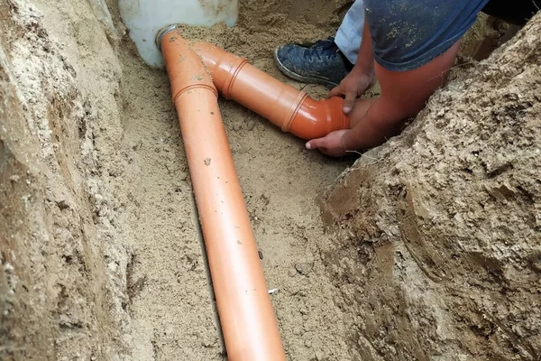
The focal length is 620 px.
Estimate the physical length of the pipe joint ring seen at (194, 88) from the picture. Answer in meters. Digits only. 0.12
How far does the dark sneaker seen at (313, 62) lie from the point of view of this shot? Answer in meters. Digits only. 2.02
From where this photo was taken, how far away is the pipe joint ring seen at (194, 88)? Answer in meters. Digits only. 1.78
